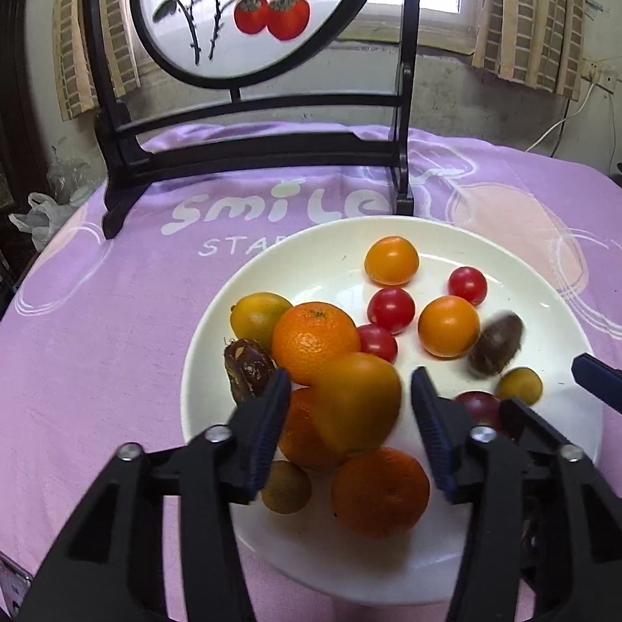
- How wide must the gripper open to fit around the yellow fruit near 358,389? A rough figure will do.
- About 3 cm.
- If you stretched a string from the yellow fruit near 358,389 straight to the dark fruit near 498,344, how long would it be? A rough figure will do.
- About 9 cm.
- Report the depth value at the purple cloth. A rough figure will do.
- About 19 cm.
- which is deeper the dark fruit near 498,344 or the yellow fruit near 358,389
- The dark fruit.
